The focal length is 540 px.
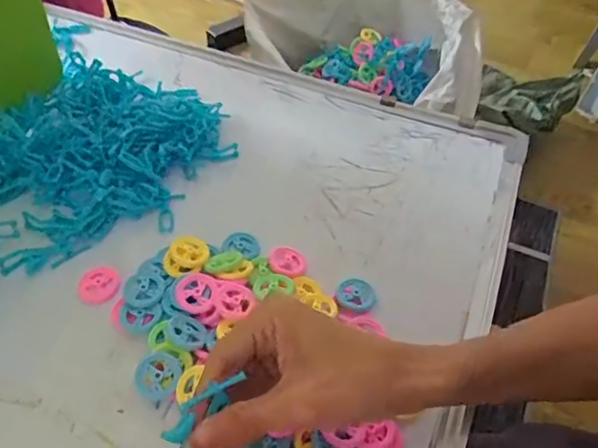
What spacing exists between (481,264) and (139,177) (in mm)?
294

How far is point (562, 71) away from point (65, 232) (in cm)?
171.1

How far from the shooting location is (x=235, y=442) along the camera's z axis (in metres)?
0.258

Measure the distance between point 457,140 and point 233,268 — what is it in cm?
27.3

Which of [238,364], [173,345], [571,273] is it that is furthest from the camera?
[571,273]

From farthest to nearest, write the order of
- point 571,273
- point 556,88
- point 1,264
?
point 556,88 > point 571,273 > point 1,264

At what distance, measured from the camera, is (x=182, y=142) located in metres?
0.486

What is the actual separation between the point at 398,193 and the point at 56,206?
29.5 cm

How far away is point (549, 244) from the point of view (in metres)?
1.102

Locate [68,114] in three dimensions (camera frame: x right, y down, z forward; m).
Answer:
(-0.218, -0.104, 0.510)

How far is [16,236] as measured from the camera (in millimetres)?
420

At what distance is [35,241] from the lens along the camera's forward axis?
424mm

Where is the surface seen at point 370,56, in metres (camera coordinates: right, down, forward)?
(0.094, -0.220, 0.715)

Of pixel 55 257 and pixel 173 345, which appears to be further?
pixel 55 257

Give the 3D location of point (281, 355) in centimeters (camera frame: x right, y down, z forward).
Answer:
(-0.9, 6.8, 27.9)

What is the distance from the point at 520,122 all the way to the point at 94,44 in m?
0.867

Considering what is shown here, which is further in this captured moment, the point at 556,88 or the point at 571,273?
the point at 556,88

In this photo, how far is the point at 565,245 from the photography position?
1.091 meters

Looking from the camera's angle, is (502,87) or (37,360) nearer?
(37,360)

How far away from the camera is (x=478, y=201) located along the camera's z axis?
1.610ft

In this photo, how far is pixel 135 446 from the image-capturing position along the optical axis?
332 millimetres

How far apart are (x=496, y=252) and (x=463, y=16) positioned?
444 millimetres

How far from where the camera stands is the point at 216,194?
474 mm
